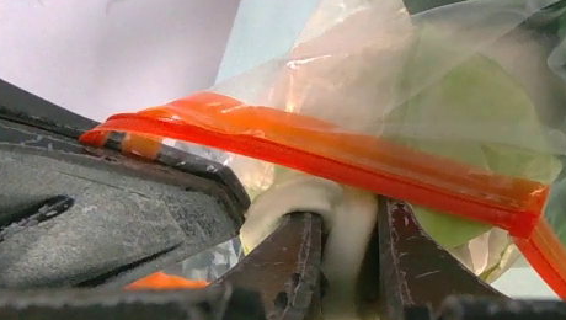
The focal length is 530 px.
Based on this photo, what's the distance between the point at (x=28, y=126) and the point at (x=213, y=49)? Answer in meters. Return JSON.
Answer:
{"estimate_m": 0.570}
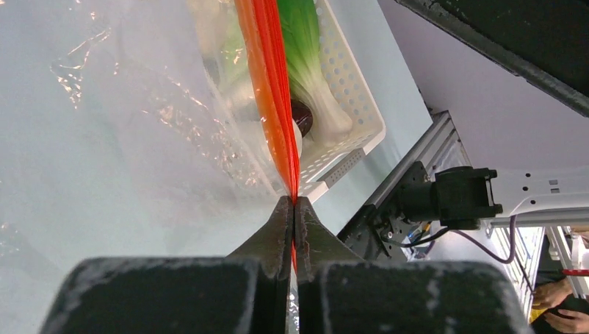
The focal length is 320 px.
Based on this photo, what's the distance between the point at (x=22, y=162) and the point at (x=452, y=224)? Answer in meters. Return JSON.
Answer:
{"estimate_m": 0.487}
